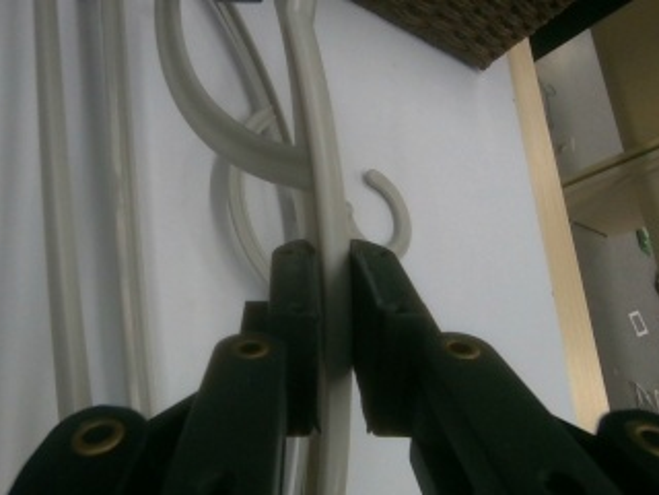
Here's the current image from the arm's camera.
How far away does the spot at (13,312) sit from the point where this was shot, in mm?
159 millimetres.
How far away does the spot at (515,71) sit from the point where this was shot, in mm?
513 millimetres.
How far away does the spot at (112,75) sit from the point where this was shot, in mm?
211 millimetres.
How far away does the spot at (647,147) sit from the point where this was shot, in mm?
1516 millimetres.
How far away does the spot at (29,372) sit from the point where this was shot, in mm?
156 millimetres.
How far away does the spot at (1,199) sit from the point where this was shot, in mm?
167 millimetres.
